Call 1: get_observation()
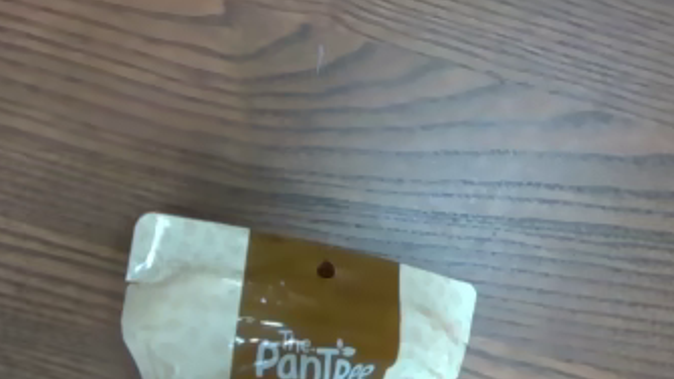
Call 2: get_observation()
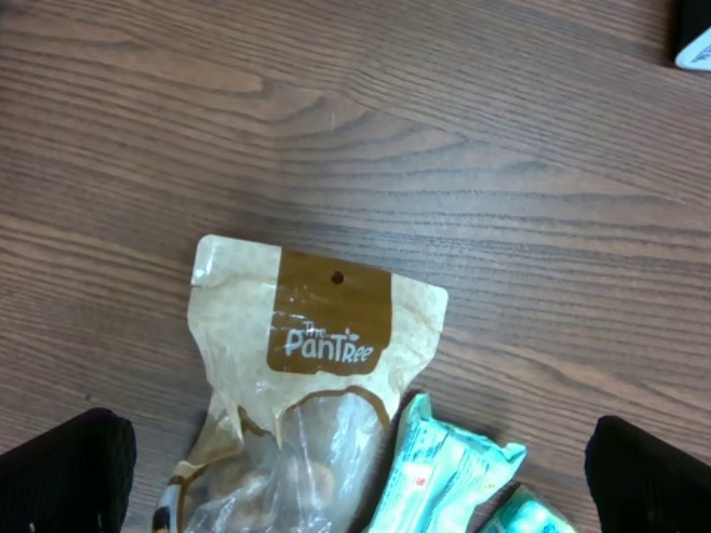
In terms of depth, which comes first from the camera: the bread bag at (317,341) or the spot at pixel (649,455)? the spot at pixel (649,455)
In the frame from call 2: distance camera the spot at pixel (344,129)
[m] roughly 0.30m
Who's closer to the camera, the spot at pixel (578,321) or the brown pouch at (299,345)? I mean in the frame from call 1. the brown pouch at (299,345)
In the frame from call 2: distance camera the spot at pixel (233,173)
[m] roughly 0.30m
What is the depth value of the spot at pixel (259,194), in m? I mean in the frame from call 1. roughly 0.30m
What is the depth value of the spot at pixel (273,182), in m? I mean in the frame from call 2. roughly 0.30m
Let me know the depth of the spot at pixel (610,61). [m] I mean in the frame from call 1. roughly 0.31m
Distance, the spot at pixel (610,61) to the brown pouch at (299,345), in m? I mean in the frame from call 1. roughly 0.20m
